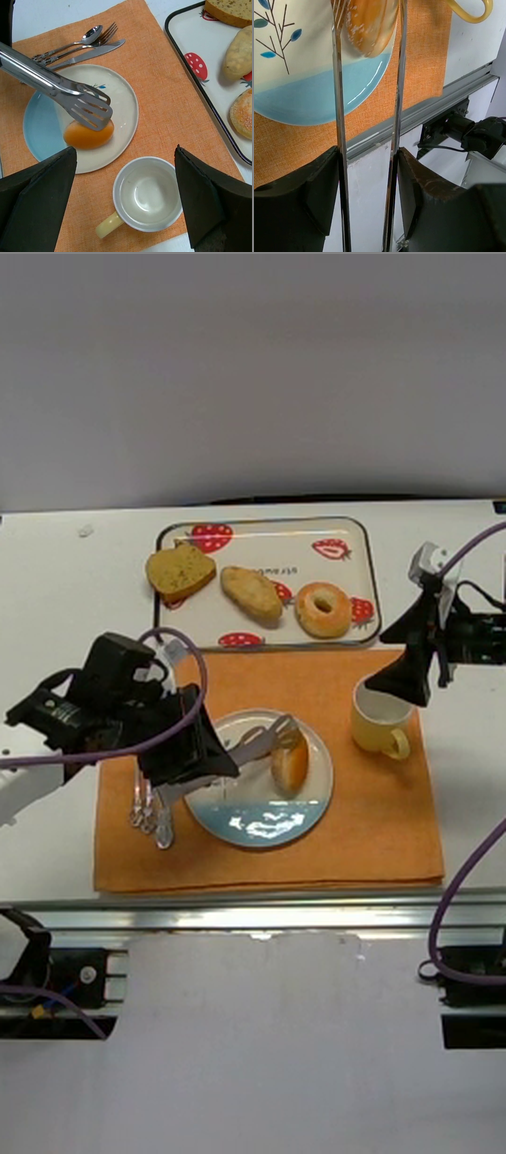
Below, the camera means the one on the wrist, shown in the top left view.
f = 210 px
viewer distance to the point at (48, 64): 428 mm
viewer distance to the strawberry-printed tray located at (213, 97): 364 mm
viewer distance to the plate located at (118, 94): 378 mm
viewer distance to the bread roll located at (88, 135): 309 mm
